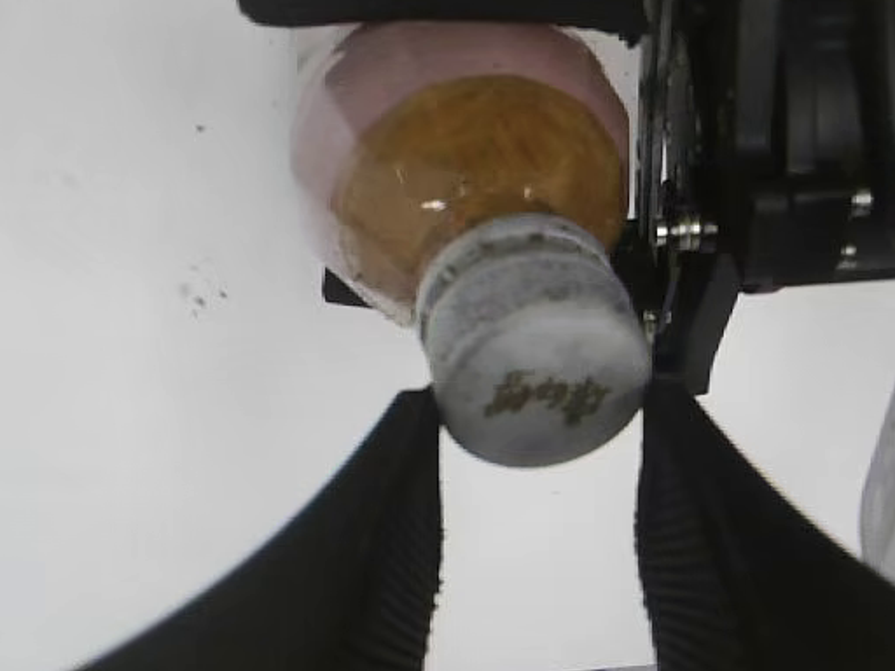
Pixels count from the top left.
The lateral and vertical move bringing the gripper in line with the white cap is 2 millimetres to the left and 22 millimetres up.
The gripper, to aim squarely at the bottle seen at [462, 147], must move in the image up.
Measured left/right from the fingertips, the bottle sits 12 millimetres to the left.
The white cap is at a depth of 110 millimetres.
